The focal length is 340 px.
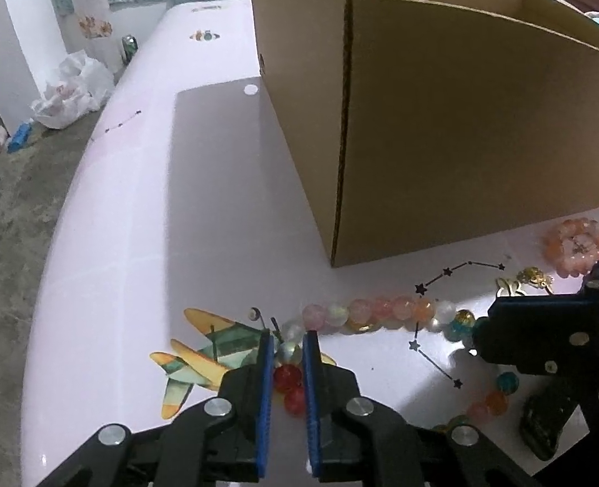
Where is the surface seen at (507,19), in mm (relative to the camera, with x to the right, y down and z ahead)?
(59, -64, 67)

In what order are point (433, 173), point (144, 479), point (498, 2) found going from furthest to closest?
1. point (498, 2)
2. point (433, 173)
3. point (144, 479)

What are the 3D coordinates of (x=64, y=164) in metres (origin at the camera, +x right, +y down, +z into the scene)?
(-0.861, -0.303, 1.016)

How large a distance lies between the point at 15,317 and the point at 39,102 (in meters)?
1.035

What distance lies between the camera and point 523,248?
158 millimetres

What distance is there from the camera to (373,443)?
6.4 cm

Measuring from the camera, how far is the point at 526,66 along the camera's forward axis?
80 mm

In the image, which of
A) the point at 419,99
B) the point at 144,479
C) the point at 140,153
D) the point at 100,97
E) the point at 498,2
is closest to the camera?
the point at 144,479

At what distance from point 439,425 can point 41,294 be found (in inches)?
8.09

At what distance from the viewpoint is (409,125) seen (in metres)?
0.097

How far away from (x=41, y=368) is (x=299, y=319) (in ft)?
0.418

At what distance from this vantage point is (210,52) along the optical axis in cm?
32.7

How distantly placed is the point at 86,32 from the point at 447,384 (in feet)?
6.691

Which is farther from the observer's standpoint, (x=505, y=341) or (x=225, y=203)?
(x=225, y=203)

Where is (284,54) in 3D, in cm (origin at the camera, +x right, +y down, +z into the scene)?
(-0.7, -9.7, 15.6)

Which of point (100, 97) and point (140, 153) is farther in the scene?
point (100, 97)

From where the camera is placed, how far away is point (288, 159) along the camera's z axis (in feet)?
0.655

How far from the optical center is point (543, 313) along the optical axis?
0.089 metres

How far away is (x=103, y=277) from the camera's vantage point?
15.0 cm

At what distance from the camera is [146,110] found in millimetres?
248

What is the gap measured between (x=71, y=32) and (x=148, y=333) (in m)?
2.037

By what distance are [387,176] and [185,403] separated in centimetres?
11.1

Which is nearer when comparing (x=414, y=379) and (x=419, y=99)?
(x=419, y=99)
